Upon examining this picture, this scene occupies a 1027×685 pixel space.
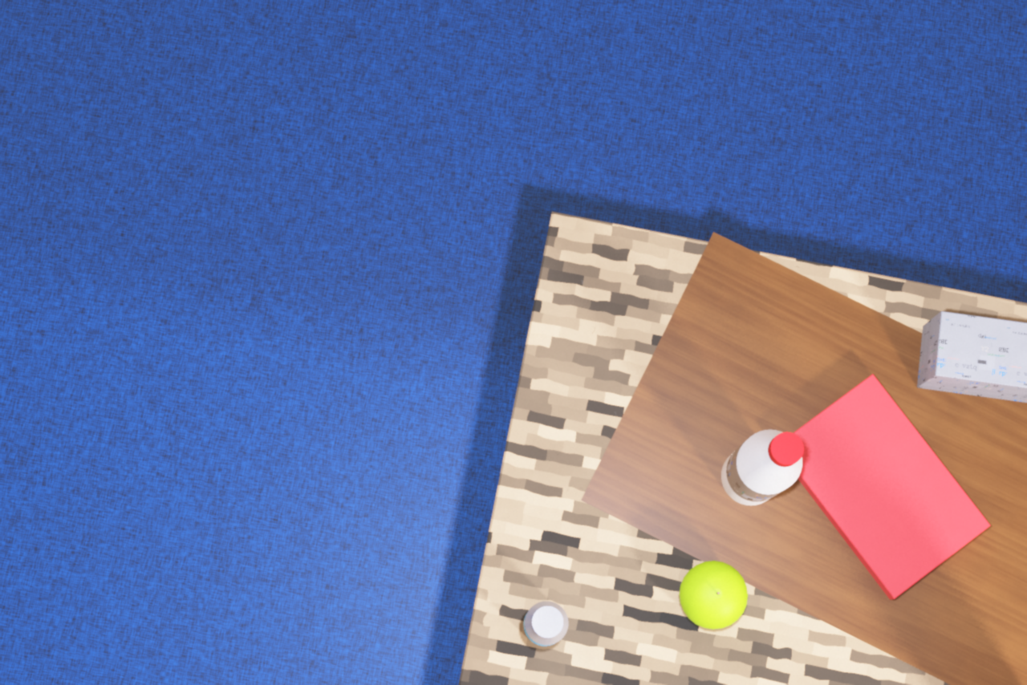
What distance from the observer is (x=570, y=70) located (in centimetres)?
258.5

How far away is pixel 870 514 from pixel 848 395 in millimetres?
123

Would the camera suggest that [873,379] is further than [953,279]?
No

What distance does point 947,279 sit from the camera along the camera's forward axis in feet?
8.318

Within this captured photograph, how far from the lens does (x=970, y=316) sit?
1.783 m

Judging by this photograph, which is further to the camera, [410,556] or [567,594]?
[410,556]

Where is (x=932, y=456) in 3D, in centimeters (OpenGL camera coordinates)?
(42.9, -11.7, -181.5)

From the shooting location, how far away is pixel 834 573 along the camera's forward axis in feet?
5.947

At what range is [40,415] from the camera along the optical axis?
2.481m

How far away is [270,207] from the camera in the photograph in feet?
8.335

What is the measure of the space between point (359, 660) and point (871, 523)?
2.900 feet

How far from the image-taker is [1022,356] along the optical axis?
69.94 inches

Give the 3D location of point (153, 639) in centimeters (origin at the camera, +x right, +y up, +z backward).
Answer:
(-49.3, -40.7, -242.6)

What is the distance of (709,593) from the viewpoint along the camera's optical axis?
1746mm

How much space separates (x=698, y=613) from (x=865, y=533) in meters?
0.196

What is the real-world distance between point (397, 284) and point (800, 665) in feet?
3.120

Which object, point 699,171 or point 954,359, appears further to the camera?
point 699,171

